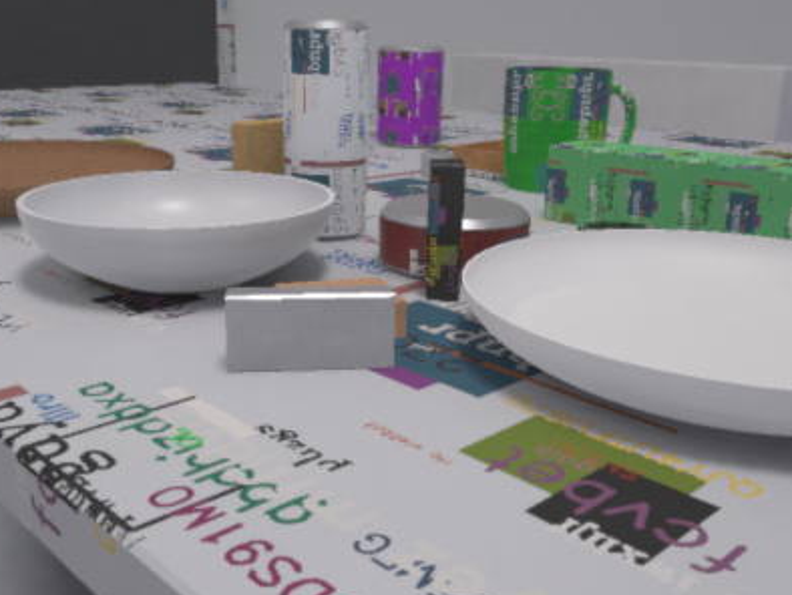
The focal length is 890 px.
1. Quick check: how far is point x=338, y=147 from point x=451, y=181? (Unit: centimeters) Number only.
13.4
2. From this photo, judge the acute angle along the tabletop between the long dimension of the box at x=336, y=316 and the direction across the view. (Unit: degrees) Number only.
9
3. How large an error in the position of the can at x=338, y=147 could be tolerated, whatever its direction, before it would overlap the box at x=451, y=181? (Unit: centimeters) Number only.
11.2
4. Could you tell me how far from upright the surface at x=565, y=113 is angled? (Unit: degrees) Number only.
1
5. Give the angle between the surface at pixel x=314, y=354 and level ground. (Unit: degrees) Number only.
90
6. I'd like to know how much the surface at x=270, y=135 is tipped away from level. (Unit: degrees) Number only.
90
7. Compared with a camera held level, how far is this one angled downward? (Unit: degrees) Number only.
17
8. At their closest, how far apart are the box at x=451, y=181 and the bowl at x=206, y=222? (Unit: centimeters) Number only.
5.1
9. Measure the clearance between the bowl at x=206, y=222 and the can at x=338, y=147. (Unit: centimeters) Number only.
1.4
